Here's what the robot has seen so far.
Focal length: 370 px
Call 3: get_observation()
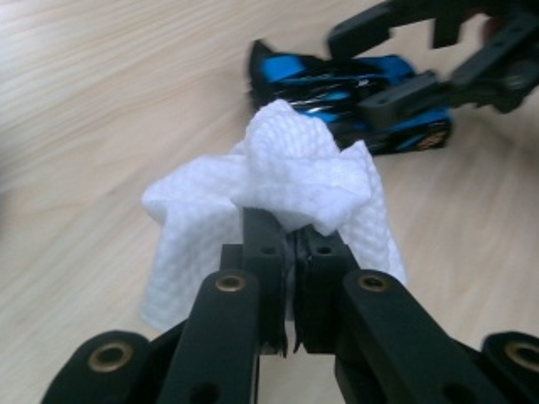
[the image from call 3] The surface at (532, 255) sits 23.2 centimeters from the camera.
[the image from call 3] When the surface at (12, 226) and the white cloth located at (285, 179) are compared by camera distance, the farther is the surface at (12, 226).
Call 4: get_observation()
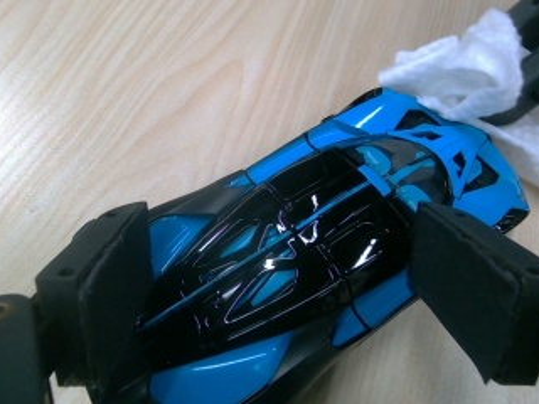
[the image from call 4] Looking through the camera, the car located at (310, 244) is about 9.9 centimeters away.
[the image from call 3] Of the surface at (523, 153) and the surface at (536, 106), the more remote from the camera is the surface at (536, 106).
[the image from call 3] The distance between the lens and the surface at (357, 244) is 9.8 centimeters.
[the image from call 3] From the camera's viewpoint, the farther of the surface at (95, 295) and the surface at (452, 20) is the surface at (452, 20).
